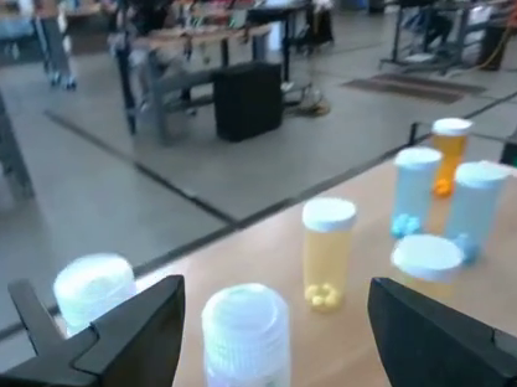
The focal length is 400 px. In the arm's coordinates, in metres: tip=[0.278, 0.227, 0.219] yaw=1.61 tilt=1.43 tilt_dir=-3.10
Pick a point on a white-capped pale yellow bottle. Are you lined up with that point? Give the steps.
White-capped pale yellow bottle: at (329, 212)
Spot straight below the gripper: below the image
Offset right in the image ≈ 0.030 m
Offset up in the image ≈ 0.099 m
Image right, in the arm's axes = (cos(yaw), sin(yaw)) = (cos(1.61), sin(1.61)) = (-0.039, 0.999)
Image up, in the arm's axes = (-sin(yaw), cos(yaw)) = (-0.999, -0.039)
Move = offset right × image right + offset up × image up = 0.030 × (-0.039, 0.999) + 0.099 × (-0.999, -0.039) = (-0.100, 0.026) m
Goal = tip + move = (0.278, 0.227) + (-0.100, 0.026) = (0.178, 0.253) m
Length of the move = √((-0.100)² + 0.026²) = 0.103 m
Lined up (within 0.02 m)? 0.103 ≥ 0.02, so no
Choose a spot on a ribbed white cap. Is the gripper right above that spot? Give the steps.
Ribbed white cap: at (243, 314)
Spot straight below the gripper: below the image
Offset right in the image ≈ -0.014 m
Offset up in the image ≈ 0.030 m
Image right, in the arm's axes = (cos(yaw), sin(yaw)) = (cos(1.61), sin(1.61)) = (-0.039, 0.999)
Image up, in the arm's axes = (-sin(yaw), cos(yaw)) = (-0.999, -0.039)
Move = offset right × image right + offset up × image up = -0.014 × (-0.039, 0.999) + 0.030 × (-0.999, -0.039) = (-0.029, -0.015) m
Goal = tip + move = (0.278, 0.227) + (-0.029, -0.015) = (0.249, 0.212) m
Length of the move = √((-0.029)² + (-0.015)²) = 0.033 m
Lined up (within 0.02 m)? 0.033 ≥ 0.02, so no
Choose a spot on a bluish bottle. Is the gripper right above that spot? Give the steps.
Bluish bottle: at (417, 161)
Spot straight below the gripper: below the image
Offset right in the image ≈ 0.101 m
Offset up in the image ≈ 0.166 m
Image right, in the arm's axes = (cos(yaw), sin(yaw)) = (cos(1.61), sin(1.61)) = (-0.039, 0.999)
Image up, in the arm's axes = (-sin(yaw), cos(yaw)) = (-0.999, -0.039)
Move = offset right × image right + offset up × image up = 0.101 × (-0.039, 0.999) + 0.166 × (-0.999, -0.039) = (-0.170, 0.094) m
Goal = tip + move = (0.278, 0.227) + (-0.170, 0.094) = (0.108, 0.321) m
Length of the move = √((-0.170)² + 0.094²) = 0.194 m
Lined up (within 0.02 m)? 0.194 ≥ 0.02, so no
